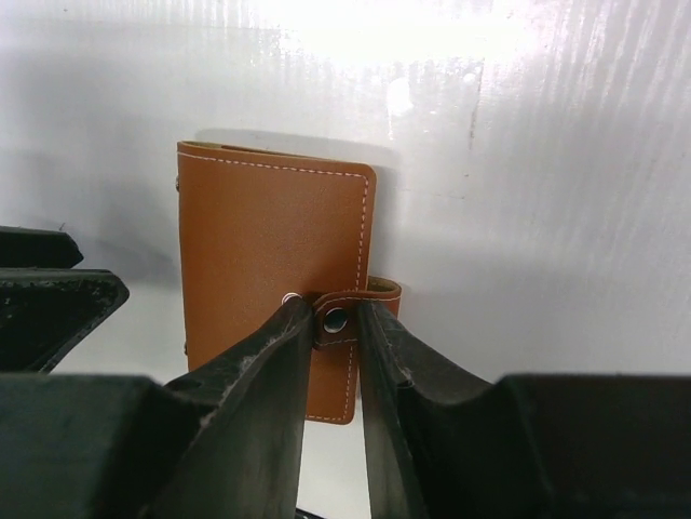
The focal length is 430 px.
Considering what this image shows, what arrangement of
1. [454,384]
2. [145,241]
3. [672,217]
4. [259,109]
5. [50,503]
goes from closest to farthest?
[50,503], [454,384], [672,217], [259,109], [145,241]

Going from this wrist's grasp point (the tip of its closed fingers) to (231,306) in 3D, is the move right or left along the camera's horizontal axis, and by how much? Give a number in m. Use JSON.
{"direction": "left", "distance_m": 0.043}

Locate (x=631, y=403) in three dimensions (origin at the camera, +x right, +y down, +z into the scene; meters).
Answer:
(0.021, 0.011, 0.032)

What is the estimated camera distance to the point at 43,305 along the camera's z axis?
137 millimetres

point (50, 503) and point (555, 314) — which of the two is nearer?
point (50, 503)

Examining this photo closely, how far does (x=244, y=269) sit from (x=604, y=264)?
123mm

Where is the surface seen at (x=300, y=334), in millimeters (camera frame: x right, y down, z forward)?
(-13, 20, 111)

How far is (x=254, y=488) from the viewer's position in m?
0.066

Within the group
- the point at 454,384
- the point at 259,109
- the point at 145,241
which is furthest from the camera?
the point at 145,241

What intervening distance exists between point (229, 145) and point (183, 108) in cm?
2.4

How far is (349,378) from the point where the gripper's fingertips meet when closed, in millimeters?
31

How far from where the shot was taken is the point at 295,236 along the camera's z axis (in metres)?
0.147

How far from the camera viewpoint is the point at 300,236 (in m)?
0.146

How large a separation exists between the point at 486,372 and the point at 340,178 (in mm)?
91

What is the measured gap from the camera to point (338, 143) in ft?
0.486

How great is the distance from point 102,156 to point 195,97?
5.3cm

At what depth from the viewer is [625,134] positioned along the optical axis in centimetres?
12.6

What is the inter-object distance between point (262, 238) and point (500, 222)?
3.22 inches

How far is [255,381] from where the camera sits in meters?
0.076

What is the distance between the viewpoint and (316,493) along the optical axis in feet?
0.676

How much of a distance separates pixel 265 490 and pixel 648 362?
0.453ft

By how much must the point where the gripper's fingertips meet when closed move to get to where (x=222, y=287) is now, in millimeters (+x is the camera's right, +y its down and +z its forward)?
(-46, -7, 11)

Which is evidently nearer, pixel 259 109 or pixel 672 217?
pixel 672 217

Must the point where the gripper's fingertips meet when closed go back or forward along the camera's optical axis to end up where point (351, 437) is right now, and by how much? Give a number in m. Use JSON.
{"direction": "forward", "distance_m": 0.040}

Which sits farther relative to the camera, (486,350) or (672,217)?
(486,350)

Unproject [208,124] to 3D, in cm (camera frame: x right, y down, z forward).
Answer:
(-5.3, -4.9, 15.8)

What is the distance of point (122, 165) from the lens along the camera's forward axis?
0.174 metres
